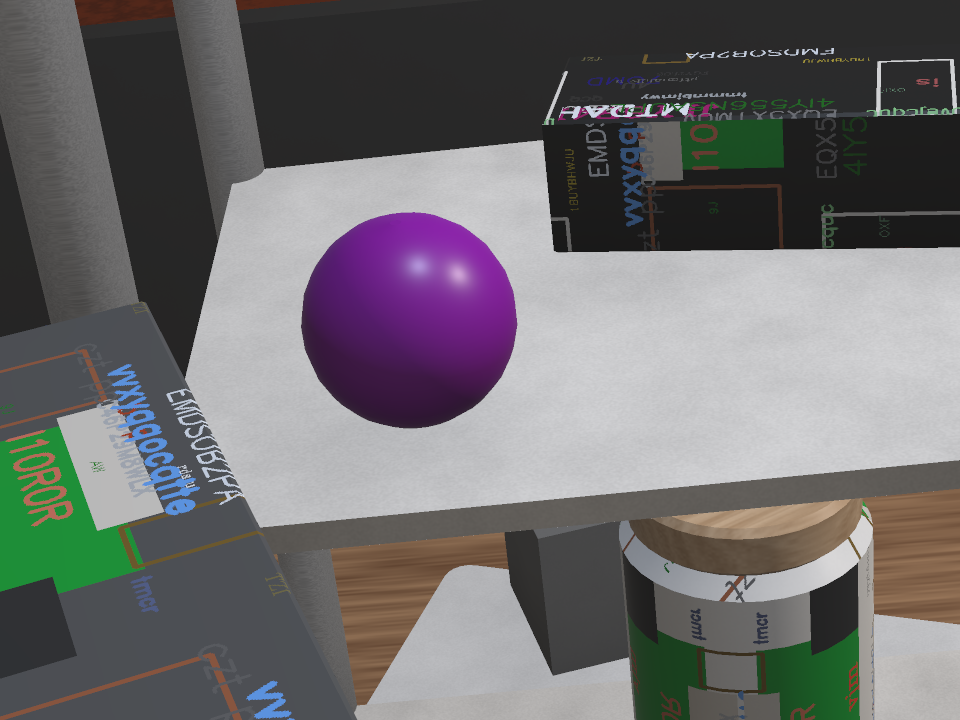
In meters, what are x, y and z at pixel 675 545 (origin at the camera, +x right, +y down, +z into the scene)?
(0.051, 0.049, 0.508)

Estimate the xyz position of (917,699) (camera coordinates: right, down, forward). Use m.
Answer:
(0.143, 0.111, 0.631)

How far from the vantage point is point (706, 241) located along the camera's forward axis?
0.484 meters

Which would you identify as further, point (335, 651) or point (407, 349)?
point (335, 651)

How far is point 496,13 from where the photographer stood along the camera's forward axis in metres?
0.874

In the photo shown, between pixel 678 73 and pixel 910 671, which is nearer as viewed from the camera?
pixel 678 73

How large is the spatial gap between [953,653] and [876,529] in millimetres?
87

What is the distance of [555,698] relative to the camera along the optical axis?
65.1cm

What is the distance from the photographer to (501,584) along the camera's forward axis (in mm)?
719

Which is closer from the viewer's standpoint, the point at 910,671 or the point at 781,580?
the point at 781,580

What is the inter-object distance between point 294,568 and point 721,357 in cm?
22.7

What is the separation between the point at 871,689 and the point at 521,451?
0.605ft

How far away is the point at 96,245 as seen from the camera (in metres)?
0.357

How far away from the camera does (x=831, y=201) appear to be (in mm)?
472

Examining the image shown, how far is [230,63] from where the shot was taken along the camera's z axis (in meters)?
0.540

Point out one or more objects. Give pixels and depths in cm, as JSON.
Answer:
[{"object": "ball", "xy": [409, 320], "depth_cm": 39.6}]

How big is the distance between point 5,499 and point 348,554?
46.4 cm

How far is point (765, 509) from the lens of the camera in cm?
50.6
